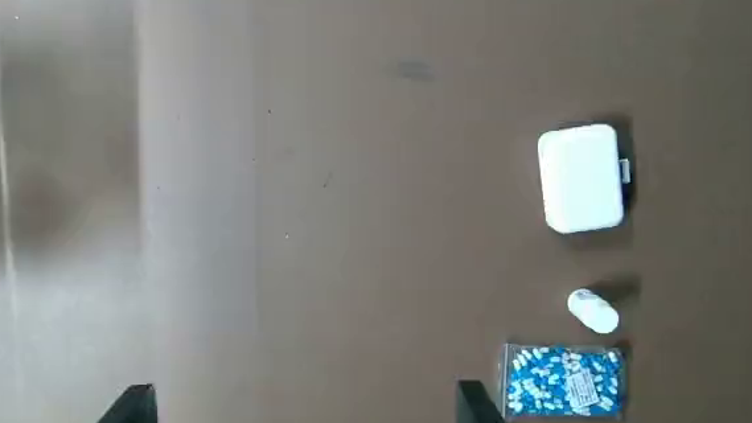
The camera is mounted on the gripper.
I'm about to grab the small white box. How wide is it? No need to be exact. Tell me briefly.
Answer: Looks like 0.08 m.
What depth would a depth sensor at the camera report for the small white box? No need to be exact. Tell me briefly.
Answer: 0.52 m.
